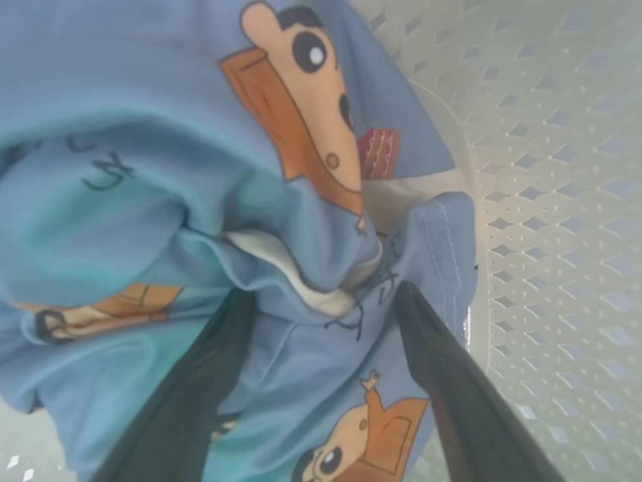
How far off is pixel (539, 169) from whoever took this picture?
0.106 m
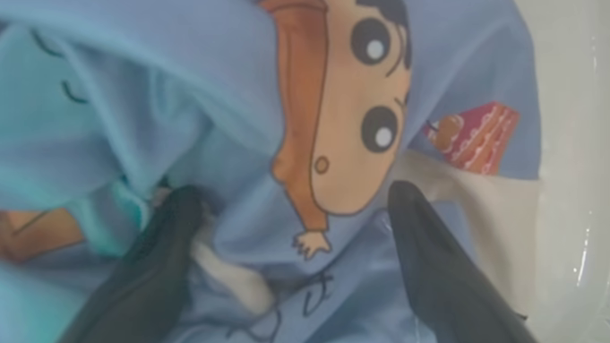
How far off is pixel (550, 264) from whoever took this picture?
0.151 m
